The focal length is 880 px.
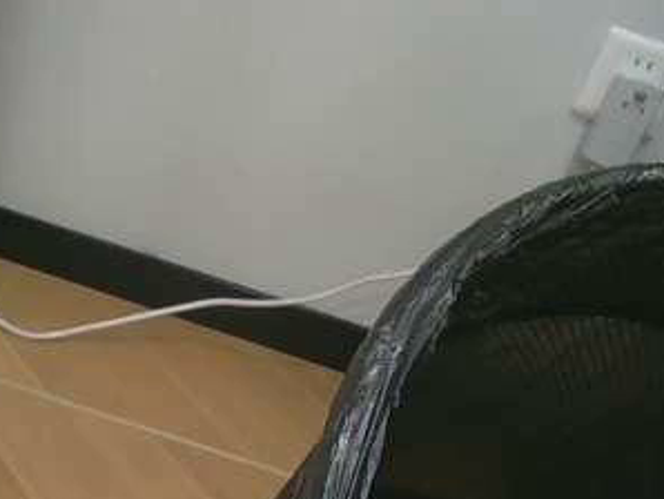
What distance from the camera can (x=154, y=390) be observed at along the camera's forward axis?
822mm

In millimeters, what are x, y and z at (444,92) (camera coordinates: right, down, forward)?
(108, -151, 895)

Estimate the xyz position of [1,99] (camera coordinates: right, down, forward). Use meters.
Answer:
(-0.344, -0.156, 0.907)

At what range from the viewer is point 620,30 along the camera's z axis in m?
0.871

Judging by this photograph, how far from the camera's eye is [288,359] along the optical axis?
38.28 inches

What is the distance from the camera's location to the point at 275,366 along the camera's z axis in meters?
0.949

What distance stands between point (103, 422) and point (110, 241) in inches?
10.50

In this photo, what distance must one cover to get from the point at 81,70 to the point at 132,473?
1.397ft

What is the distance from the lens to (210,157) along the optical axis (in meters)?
0.923

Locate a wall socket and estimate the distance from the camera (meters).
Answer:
(631, 94), 0.867 meters

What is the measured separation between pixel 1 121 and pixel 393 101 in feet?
1.335

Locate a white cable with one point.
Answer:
(143, 317)

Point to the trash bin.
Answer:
(653, 382)

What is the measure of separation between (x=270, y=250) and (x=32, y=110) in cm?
28.9

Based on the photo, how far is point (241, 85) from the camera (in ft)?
2.943

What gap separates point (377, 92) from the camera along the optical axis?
2.941 feet

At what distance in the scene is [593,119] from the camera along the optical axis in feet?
2.911
